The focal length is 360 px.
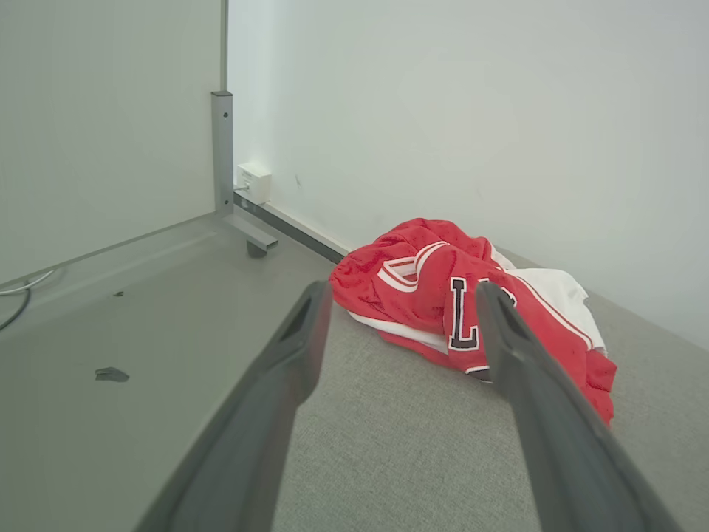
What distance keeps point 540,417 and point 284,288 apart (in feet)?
2.971

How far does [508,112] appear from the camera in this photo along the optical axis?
63.5 cm

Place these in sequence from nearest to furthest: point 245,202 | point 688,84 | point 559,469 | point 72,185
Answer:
point 559,469 → point 688,84 → point 72,185 → point 245,202

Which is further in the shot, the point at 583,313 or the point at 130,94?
the point at 130,94

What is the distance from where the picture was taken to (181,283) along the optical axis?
2.944 feet

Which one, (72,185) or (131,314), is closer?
(72,185)

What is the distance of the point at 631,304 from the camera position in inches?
24.50

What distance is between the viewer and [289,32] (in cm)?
82.7

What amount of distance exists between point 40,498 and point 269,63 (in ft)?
3.034

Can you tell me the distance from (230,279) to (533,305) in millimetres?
779

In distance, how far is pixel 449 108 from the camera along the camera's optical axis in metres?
0.691

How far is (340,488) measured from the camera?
0.251m

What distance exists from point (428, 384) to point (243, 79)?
928 mm

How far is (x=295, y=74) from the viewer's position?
858mm

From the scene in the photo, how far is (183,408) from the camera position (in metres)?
0.629

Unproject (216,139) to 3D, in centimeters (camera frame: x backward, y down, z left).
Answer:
(-87.4, -29.6, 32.0)

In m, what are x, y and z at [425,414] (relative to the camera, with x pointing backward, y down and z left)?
(-0.292, 0.125, -0.060)

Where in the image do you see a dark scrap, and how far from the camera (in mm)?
(111,374), 661 mm
